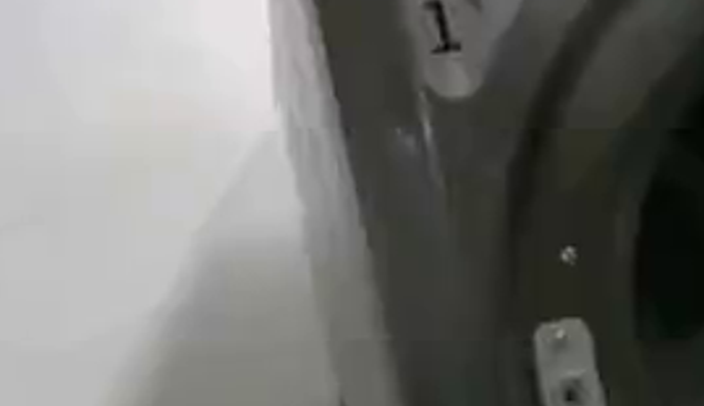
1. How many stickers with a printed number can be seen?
There is one sticker with a printed number.
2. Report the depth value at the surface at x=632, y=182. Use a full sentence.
Relative to the camera, the surface at x=632, y=182 sits at a depth of 49.4 cm.
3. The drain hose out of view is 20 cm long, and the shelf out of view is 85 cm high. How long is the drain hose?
The drain hose is 20 cm long.
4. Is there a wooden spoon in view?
No, there is no wooden spoon in view.
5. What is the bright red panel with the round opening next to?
The panel is grey, not red.
